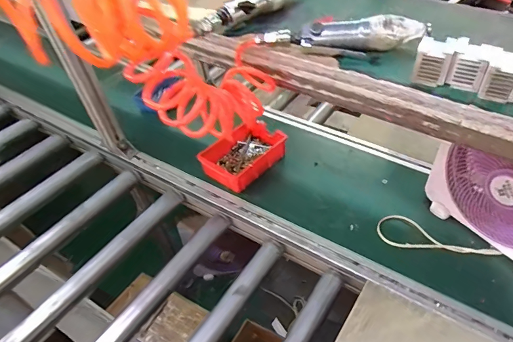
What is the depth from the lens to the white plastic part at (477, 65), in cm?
44.5
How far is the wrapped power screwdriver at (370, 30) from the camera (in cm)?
50.8
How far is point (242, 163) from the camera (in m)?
0.89
